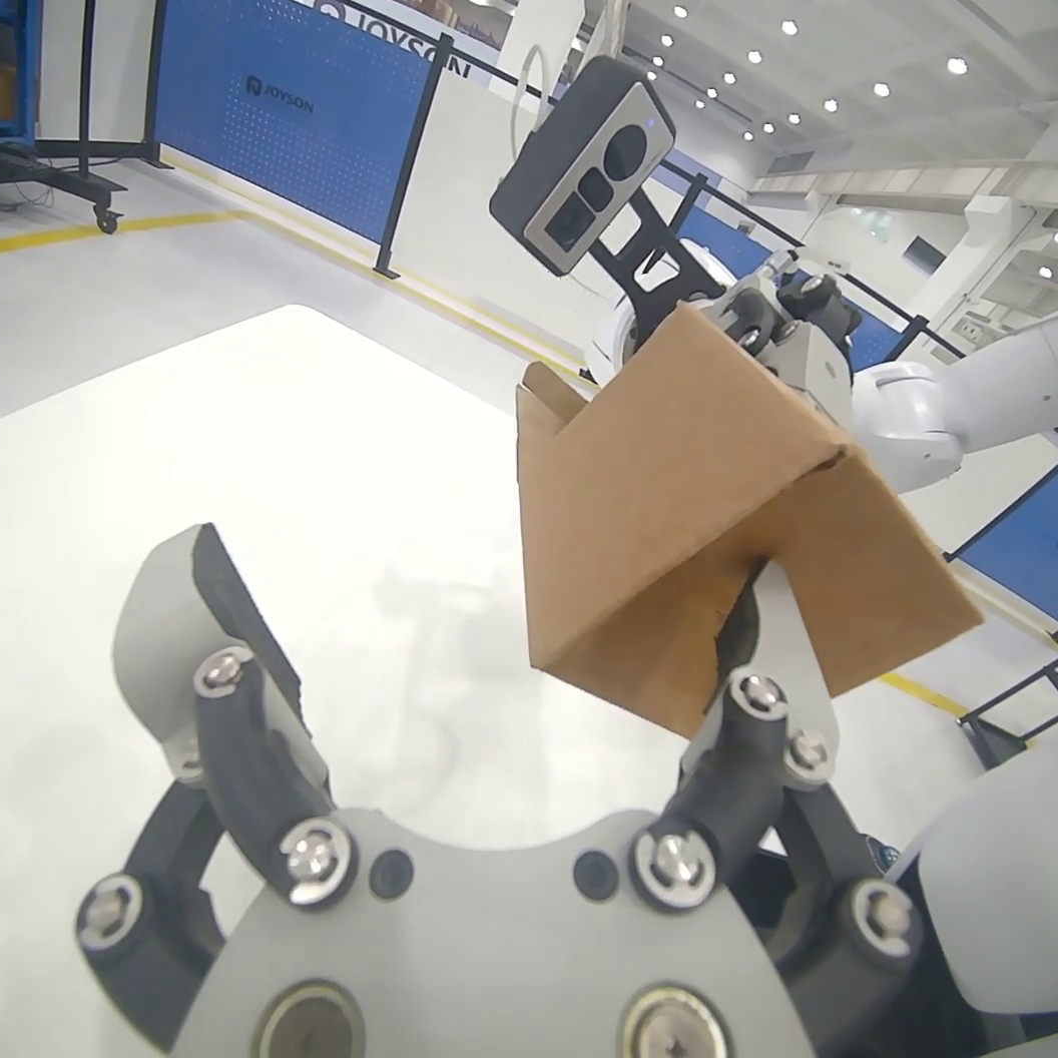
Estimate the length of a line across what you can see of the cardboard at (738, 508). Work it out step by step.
True size ≈ 8.1 cm
Opposite edges: (526, 593), (866, 458)
Size in pixels = √((866 - 526)² + (593 - 458)²) = 366 px
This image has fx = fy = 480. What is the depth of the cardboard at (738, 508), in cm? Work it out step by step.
Depth = focal length × true size / size in pixels = 480 × 8.1 / 366 = 10.6 cm
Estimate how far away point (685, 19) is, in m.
4.27
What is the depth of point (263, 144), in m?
2.60
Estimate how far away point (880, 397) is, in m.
0.39
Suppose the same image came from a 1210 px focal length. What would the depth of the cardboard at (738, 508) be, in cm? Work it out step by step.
Depth = focal length × true size / size in pixels = 1210 × 8.1 / 366 = 26.8 cm
